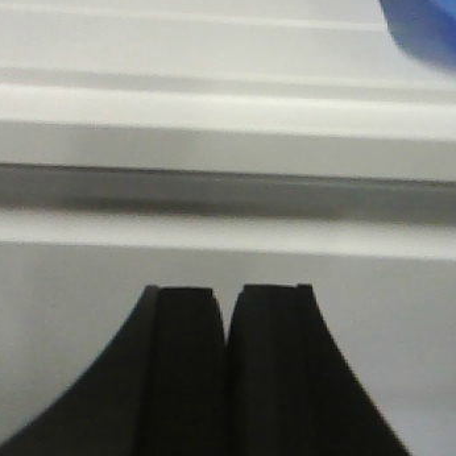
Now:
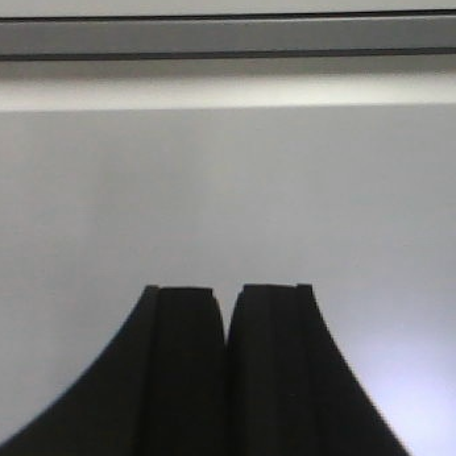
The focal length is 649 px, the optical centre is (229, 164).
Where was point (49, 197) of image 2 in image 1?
[39, 312]
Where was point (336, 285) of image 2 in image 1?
hidden
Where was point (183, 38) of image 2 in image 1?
[188, 188]
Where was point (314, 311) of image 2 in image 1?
on the gripper
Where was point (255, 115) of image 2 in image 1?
[257, 256]
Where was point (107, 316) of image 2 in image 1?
hidden
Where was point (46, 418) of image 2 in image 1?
on the gripper
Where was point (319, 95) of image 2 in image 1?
[325, 243]
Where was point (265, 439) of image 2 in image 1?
on the gripper
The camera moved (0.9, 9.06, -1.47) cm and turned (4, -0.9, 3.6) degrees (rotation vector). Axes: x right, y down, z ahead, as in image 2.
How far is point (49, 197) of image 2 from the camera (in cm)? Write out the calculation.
In image 1: (39, 312)
Lens distortion: small
Without the rotation = (39, 312) rotated by (-4, 0.9, -3.6) degrees = (58, 371)
Shift in y = 371 − 197 = 174 px
Pixels from centre = 371 − 164 = 207 px
Depth = (focal length × move down − pixels from centre × move ahead) ÷ shift = (649 × 9.06 − 207 × (-1.47)) ÷ 174 = (5879.94 − (-304.29)) ÷ 174 = 6184.23 ÷ 174 = 35.5 cm
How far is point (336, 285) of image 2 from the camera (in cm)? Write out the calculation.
In image 1: hidden, so can't triangulate
Depth by eye ≈ 39.5 cm
